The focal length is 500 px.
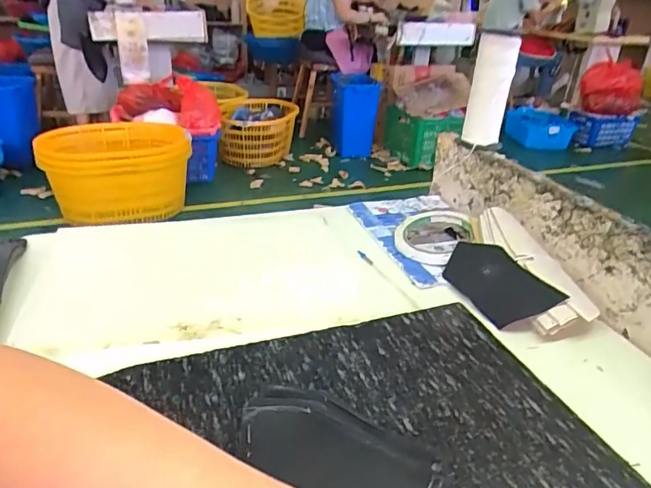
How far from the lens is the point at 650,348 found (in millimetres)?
444

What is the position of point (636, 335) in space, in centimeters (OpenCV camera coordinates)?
(28.3, 8.3, 45.8)

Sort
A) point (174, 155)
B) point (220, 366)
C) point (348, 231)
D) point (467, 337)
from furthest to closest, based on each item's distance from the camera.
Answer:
point (174, 155) → point (348, 231) → point (467, 337) → point (220, 366)

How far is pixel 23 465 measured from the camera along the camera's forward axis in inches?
8.46

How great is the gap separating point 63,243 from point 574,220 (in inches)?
22.13

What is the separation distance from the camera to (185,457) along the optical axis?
22.5 centimetres

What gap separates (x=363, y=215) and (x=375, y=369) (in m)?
0.322

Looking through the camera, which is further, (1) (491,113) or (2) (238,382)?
(1) (491,113)

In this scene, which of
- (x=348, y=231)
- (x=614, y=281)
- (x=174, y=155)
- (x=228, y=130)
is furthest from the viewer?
(x=228, y=130)

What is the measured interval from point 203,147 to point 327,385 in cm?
265.4

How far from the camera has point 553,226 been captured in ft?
1.759

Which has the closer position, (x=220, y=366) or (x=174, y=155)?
(x=220, y=366)

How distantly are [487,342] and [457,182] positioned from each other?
1.062 ft

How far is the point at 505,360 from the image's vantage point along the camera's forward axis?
0.399 meters

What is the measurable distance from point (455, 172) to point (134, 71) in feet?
7.966

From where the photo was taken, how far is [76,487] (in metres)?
0.214

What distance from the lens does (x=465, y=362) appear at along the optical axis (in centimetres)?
39.6

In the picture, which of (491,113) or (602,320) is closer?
(602,320)

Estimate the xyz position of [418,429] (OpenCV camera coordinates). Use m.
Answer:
(0.062, 0.124, 0.335)

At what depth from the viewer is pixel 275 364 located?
0.384m

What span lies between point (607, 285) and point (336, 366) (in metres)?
0.285

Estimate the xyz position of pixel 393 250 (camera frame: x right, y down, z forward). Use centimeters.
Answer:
(8.0, 0.8, 58.5)

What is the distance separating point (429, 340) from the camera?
41.9 centimetres
